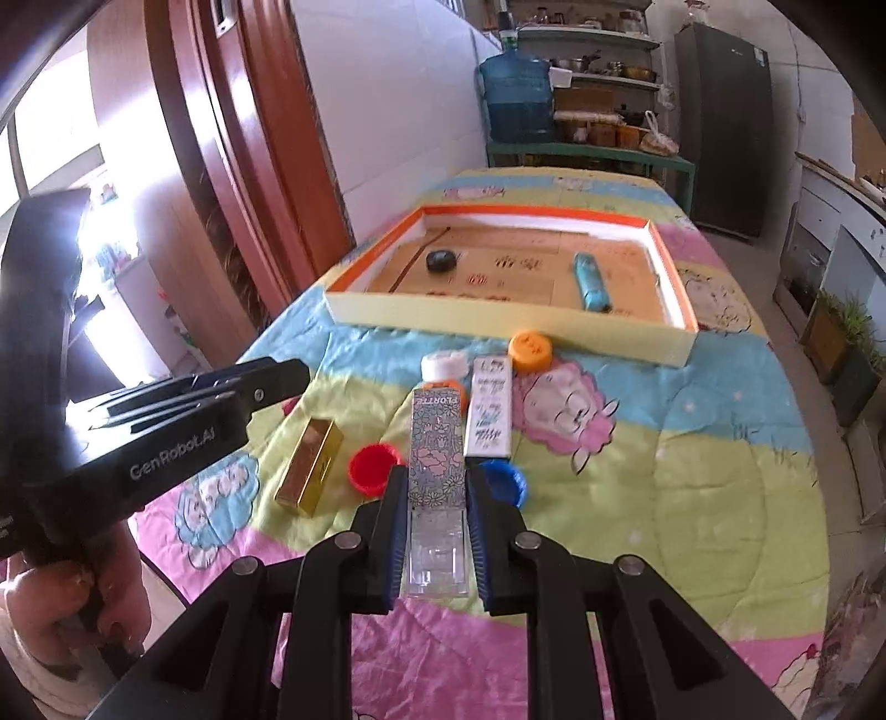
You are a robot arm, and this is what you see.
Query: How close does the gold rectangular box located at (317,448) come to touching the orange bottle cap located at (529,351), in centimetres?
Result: around 11.9 centimeters
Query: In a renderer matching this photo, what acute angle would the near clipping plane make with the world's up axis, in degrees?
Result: around 42°
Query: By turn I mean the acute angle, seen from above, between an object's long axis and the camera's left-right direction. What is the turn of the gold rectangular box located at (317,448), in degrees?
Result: around 78°
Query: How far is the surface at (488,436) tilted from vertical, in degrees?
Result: around 89°
